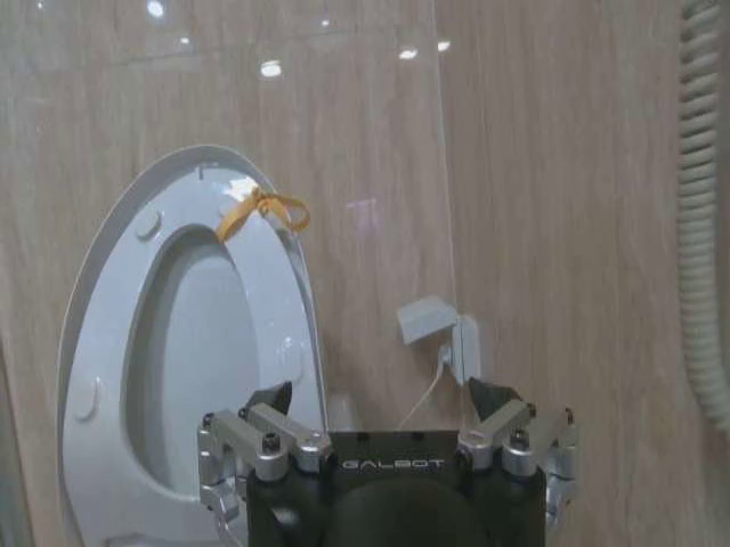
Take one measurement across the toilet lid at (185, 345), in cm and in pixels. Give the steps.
True size ≈ 38.3 cm
Opposite edges: (60, 348), (316, 342)
Size in pixels = √((316 - 60)² + (348 - 342)²) = 256 px
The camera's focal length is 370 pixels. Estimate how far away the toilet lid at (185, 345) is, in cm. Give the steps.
Depth = focal length × true size / size in pixels = 370 × 38.3 / 256 = 55.4 cm
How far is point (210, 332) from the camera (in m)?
0.597
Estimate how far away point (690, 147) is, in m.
0.250
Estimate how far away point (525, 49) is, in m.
0.460
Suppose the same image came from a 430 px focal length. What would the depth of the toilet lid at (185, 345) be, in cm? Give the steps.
Depth = focal length × true size / size in pixels = 430 × 38.3 / 256 = 64.3 cm
